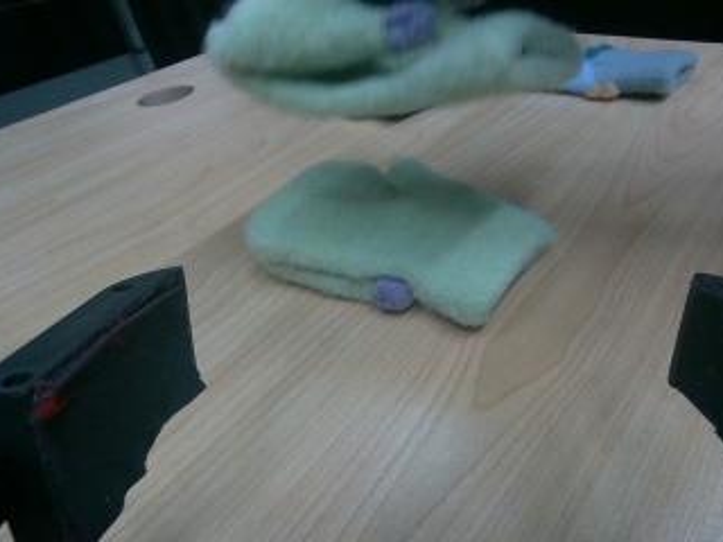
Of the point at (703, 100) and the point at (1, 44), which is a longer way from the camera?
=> The point at (1, 44).
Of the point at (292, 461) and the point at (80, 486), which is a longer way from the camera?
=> The point at (292, 461).
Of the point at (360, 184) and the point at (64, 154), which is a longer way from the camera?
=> The point at (64, 154).
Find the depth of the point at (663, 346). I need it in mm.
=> 153 mm.
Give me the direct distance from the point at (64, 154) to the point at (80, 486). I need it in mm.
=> 368 mm.
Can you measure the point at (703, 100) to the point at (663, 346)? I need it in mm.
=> 210 mm.
